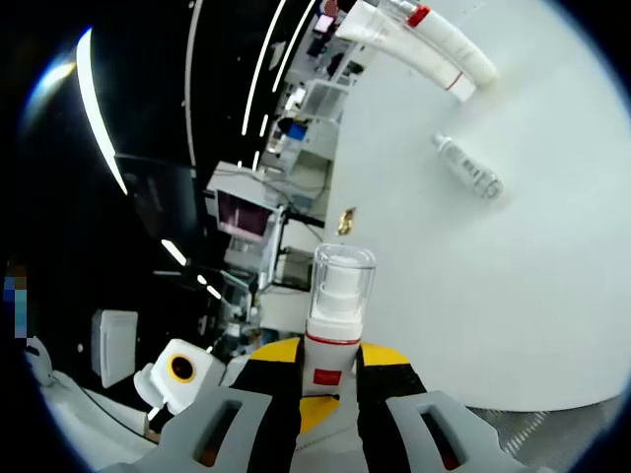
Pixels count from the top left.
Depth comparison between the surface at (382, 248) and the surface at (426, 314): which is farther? The surface at (382, 248)
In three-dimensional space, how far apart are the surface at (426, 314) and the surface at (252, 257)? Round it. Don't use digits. Sixteen feet
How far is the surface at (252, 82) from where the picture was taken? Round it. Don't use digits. Eleven feet
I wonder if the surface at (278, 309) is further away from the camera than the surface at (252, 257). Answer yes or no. No
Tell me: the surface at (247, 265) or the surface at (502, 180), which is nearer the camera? The surface at (502, 180)
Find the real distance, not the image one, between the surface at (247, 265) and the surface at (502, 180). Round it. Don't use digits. Sixteen feet
